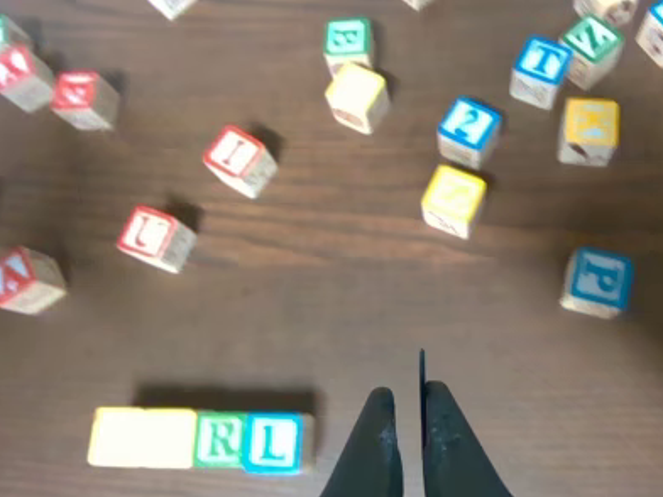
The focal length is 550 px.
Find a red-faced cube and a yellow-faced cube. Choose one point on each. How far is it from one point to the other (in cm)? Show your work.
Red-faced cube: pixel (158, 239), depth ≈ 34.4 cm
Yellow-faced cube: pixel (452, 196), depth ≈ 32.9 cm
Gap across the image ≈ 18.5 cm
Depth gap = 34.4 - 32.9 = 1.5 cm
Straight-line distance = sqrt(gap across the image^2 + depth gap^2) = sqrt(18.5^2 + 1.5^2) = 18.6 cm
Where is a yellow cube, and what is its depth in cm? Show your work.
Location: (357, 95)
Edges: (331, 82), (385, 114)
Apparent span = sqrt((385 - 331)^2 + (114 - 82)^2) = 63 px
Actual span ≈ 4.2 cm
Distance = focal length * actual span / apparent span = 550 * 4.2 / 63 = 36.7 cm
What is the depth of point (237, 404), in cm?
33.4
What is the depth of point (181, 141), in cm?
40.1
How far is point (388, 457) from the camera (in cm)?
7.0
